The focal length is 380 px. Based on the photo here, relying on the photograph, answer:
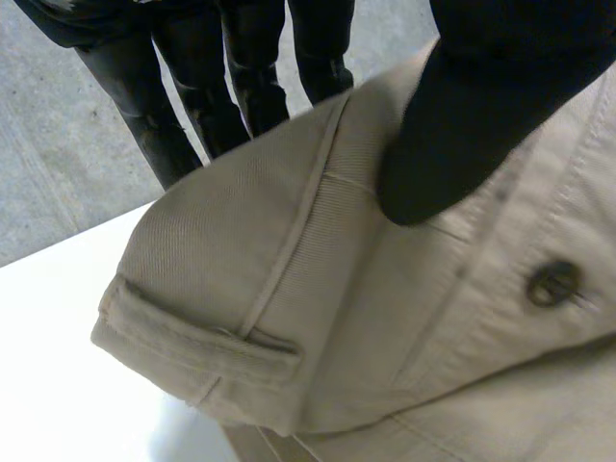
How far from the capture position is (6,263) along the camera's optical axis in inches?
20.25

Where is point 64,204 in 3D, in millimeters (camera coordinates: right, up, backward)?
(-357, 43, -546)

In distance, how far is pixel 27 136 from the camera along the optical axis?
1.661 ft

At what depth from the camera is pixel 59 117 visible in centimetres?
52.5

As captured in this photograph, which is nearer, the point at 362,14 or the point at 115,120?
the point at 115,120

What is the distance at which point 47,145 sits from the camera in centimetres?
52.2

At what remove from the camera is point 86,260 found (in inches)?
18.68

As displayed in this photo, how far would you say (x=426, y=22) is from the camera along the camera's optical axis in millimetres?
963

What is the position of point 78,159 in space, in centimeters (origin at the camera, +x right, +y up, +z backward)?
(-33.7, 11.0, -54.8)

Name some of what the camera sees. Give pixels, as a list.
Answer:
- shorts (242, 261)

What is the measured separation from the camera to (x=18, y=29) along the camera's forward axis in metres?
0.482

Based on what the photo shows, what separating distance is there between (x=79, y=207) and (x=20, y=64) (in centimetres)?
19.8

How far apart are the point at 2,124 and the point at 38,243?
0.163 m

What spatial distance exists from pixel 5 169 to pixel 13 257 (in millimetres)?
120

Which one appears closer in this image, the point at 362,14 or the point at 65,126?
the point at 65,126

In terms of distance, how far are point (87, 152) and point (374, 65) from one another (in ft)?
2.139

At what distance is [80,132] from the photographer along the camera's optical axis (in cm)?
54.3

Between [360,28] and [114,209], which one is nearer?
[114,209]
